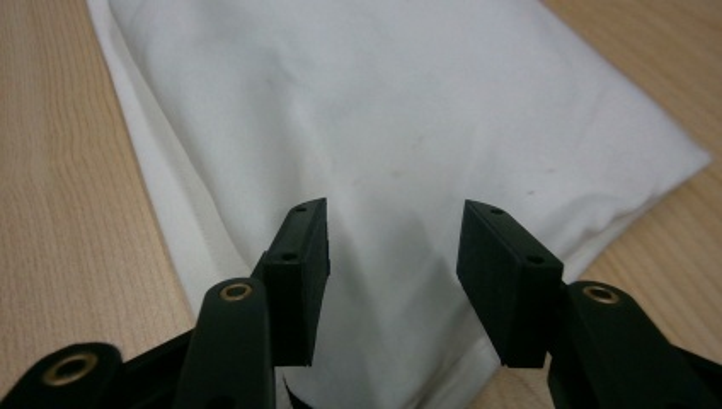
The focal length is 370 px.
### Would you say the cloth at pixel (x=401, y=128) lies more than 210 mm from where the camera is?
No.

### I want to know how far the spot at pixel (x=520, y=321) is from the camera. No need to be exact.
70 mm.

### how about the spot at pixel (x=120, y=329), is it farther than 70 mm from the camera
Yes.

